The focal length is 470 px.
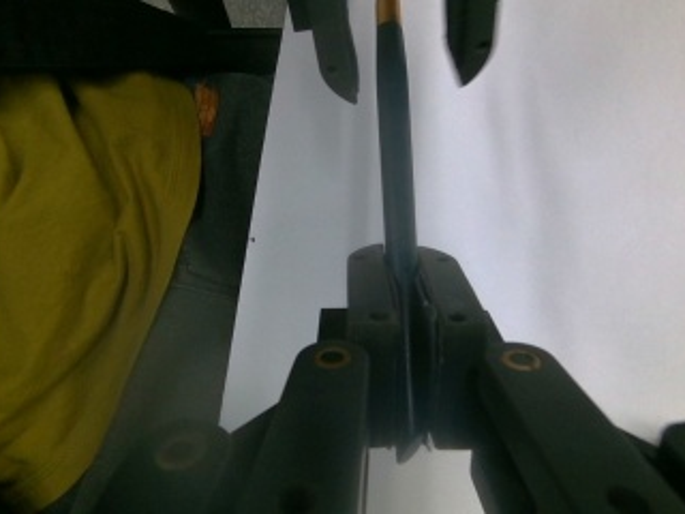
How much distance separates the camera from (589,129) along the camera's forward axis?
182 mm

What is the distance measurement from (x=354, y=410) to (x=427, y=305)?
0.031 meters

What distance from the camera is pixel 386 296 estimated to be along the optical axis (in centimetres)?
8.8

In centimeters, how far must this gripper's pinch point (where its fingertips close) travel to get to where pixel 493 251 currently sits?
8.4

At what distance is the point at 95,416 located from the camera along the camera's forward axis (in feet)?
0.927

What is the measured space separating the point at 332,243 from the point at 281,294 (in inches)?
1.20

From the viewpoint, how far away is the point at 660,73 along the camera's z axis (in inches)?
7.09

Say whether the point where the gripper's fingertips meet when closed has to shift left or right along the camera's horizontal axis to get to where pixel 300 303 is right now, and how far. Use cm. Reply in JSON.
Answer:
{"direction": "left", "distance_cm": 2.9}

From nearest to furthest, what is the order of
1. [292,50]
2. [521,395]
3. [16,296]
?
[521,395] → [292,50] → [16,296]

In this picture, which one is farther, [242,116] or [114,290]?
[242,116]

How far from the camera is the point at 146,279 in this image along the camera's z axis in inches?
11.40

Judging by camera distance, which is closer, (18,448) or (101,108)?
(18,448)

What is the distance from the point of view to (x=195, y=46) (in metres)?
0.379

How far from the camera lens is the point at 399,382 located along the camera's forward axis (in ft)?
0.279

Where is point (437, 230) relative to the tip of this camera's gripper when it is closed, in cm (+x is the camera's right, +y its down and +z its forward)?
(2.6, -1.7, 7.6)

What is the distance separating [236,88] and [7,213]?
17.6 centimetres

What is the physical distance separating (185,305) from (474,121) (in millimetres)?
195

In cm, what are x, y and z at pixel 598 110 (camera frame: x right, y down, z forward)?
(10.3, -5.9, 18.3)

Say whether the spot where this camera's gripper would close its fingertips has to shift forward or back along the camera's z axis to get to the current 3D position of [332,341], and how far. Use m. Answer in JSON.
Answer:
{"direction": "back", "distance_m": 0.037}

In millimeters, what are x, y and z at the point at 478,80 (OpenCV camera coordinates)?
(58, -76, 196)

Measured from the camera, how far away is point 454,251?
18.4 cm

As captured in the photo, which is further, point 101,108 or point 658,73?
point 101,108

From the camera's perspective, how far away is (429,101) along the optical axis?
19.9 centimetres

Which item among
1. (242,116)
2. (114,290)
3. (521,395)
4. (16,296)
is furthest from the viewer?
(242,116)

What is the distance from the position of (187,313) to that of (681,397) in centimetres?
24.6

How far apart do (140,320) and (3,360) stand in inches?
2.75

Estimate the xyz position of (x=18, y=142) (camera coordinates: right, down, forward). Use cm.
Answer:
(-18.9, -6.7, 27.6)
